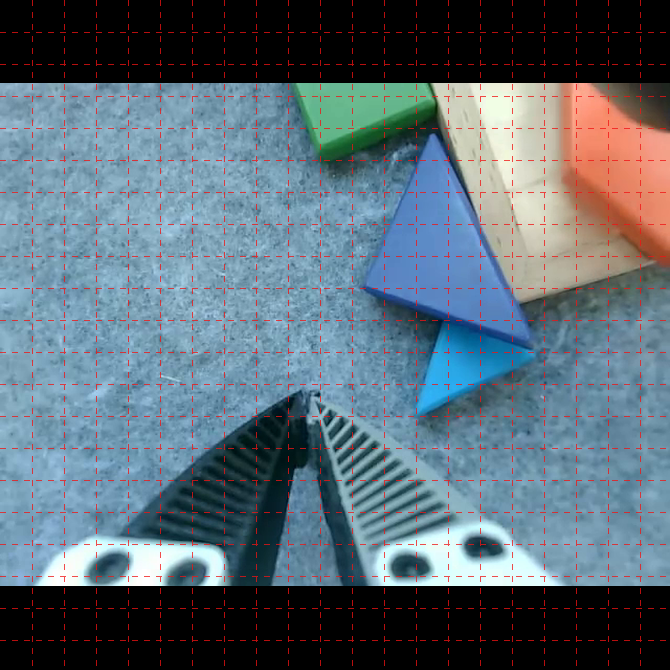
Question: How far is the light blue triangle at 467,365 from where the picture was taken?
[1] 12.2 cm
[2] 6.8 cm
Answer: 1

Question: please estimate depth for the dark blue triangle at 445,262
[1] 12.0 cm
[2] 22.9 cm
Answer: 1

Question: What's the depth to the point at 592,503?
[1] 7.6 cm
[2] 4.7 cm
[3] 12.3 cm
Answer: 3

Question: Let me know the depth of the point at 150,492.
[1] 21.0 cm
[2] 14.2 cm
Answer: 2

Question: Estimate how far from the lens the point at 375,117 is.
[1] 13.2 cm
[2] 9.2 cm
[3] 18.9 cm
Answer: 1

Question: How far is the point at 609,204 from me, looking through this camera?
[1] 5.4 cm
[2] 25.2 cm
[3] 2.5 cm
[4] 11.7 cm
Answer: 4

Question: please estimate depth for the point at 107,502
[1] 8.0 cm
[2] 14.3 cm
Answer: 2

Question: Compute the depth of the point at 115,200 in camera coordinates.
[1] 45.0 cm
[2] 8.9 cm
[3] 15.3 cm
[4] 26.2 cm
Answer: 3

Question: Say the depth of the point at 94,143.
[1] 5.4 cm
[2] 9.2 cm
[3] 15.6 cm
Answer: 3

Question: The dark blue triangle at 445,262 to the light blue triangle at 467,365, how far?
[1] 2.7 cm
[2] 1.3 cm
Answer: 1

